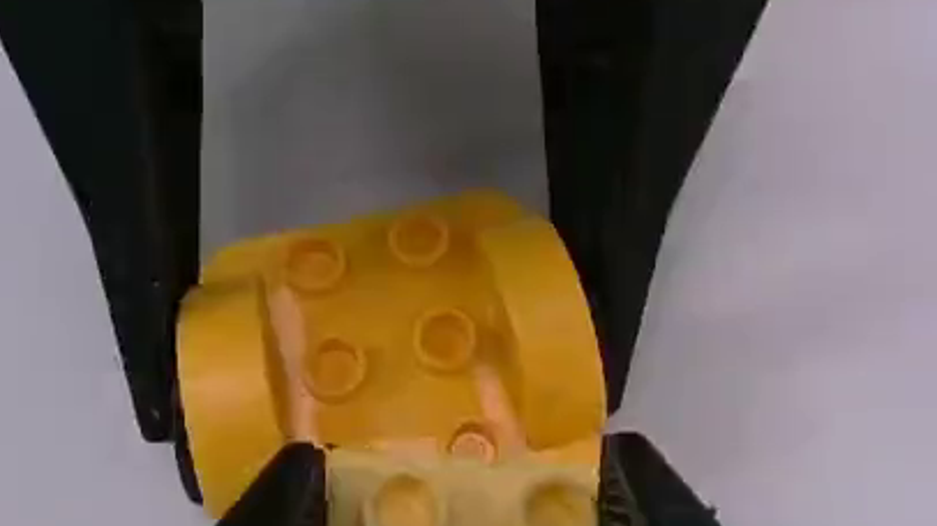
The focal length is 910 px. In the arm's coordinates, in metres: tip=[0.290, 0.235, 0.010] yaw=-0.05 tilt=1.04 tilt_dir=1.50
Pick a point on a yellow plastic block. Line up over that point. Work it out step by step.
Yellow plastic block: at (423, 328)
Spot straight below the gripper: (470, 497)
Offset right in the image ≈ -0.005 m
Offset up in the image ≈ 0.026 m
Image right, in the arm's axes = (cos(yaw), sin(yaw)) = (cos(-0.05), sin(-0.05)) = (0.999, -0.050)
Image up, in the arm's axes = (-sin(yaw), cos(yaw)) = (0.050, 0.999)
Move = offset right × image right + offset up × image up = -0.005 × (0.999, -0.050) + 0.026 × (0.050, 0.999) = (-0.004, 0.026) m
Target = tip + move = (0.290, 0.235) + (-0.004, 0.026) = (0.286, 0.261) m
Length of the move = √((-0.004)² + 0.026²) = 0.026 m
Lined up before moving (within 0.02 m)? 0.026 ≥ 0.02, so no
